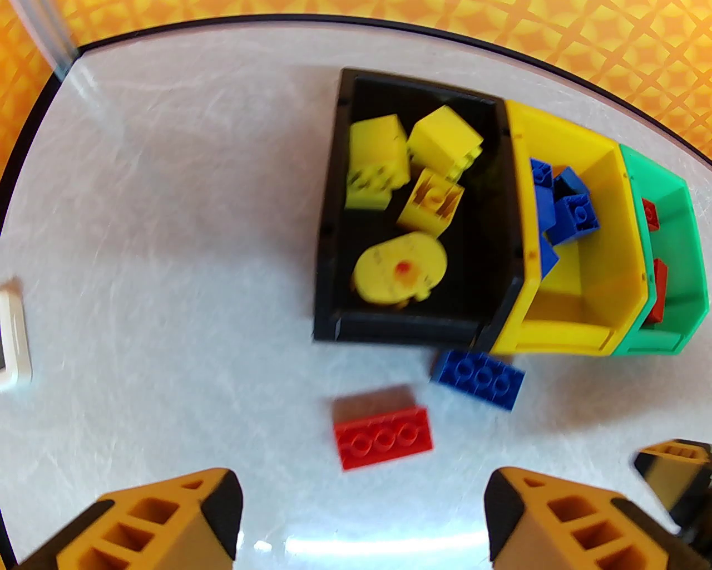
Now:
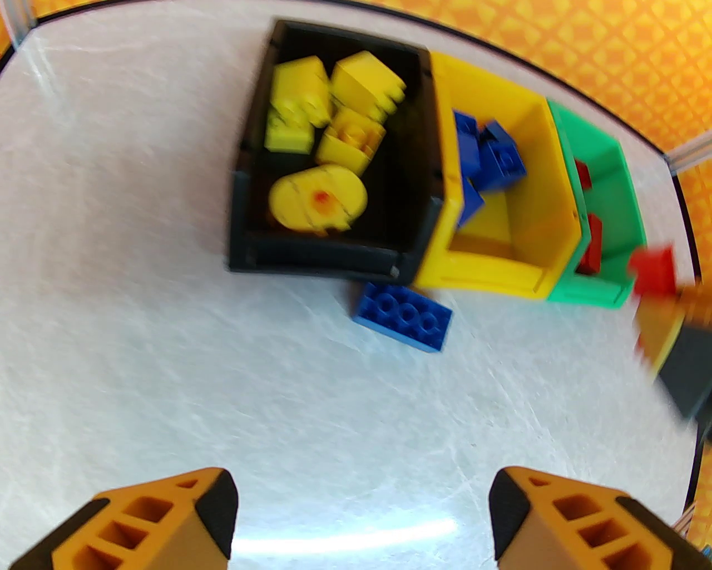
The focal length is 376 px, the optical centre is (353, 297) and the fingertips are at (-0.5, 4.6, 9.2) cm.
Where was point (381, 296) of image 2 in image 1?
[460, 361]
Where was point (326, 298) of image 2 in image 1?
[407, 362]
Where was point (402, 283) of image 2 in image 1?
[480, 349]
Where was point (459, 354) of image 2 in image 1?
[527, 408]
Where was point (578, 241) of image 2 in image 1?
[645, 304]
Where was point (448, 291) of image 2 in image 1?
[522, 353]
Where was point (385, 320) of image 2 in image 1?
[462, 383]
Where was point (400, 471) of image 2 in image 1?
[464, 513]
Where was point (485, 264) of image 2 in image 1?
[557, 328]
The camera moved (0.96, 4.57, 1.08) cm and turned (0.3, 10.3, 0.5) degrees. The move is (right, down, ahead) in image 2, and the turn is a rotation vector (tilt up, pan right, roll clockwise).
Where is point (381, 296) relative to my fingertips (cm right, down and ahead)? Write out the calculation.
Same point in image 1: (460, 361)
Lens distortion: small
With the camera's turn undone = (460, 361) rotated by (-0.3, -10.3, -0.5) degrees = (390, 360)
Disparity in y = 360 - 296 = 64 px
Pixels from centre = 360 - 297 = 63 px
Depth = (focal length * move down - pixels from centre * move ahead) / disparity = (376 * 4.57 - 63 * 1.08) / 64 = (1718.32 - 68.04) / 64 = 1650.28 / 64 = 25.8 cm
Right of the camera = (x - centre x) * depth / focal length = (381 - 353) * 25.8 / 376 = 1.9 cm
Down from the camera = (y - centre y) * depth / focal length = (296 - 297) * 25.8 / 376 = -0.1 cm
Offset = (right, down, depth) - fingertips = (1.9, -0.1, 25.8) - (-0.5, 4.6, 9.2) = (2.4, -4.7, 16.6) cm
If I closed now, would that point be between the fingertips? no
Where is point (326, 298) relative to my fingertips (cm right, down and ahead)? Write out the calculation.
Same point in image 1: (407, 362)
Lens distortion: small
With the camera's turn undone = (407, 362) rotated by (-0.3, -10.3, -0.5) degrees = (340, 363)
Disparity in y = 363 - 298 = 65 px
Pixels from centre = 363 - 297 = 66 px
Depth = (focal length * move down - pixels from centre * move ahead) / disparity = (376 * 4.57 - 66 * 1.08) / 65 = (1718.32 - 71.28) / 65 = 1647.04 / 65 = 25.3 cm
Right of the camera = (x - centre x) * depth / focal length = (326 - 353) * 25.3 / 376 = -1.8 cm
Down from the camera = (y - centre y) * depth / focal length = (298 - 297) * 25.3 / 376 = 0.1 cm
Offset = (right, down, depth) - fingertips = (-1.8, 0.1, 25.3) - (-0.5, 4.6, 9.2) = (-1.3, -4.5, 16.1) cm
If I closed now, would that point be between the fingertips? no
